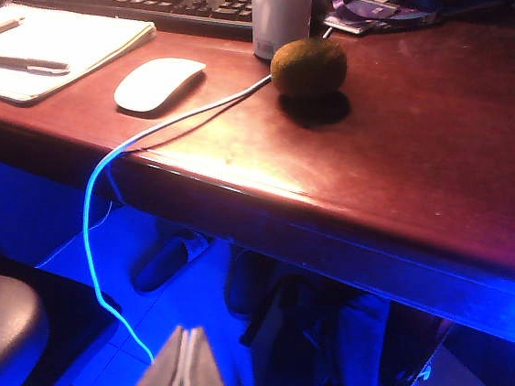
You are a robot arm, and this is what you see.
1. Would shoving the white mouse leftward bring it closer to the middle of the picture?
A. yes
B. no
B. no
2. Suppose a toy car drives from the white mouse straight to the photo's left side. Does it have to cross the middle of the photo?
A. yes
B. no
B. no
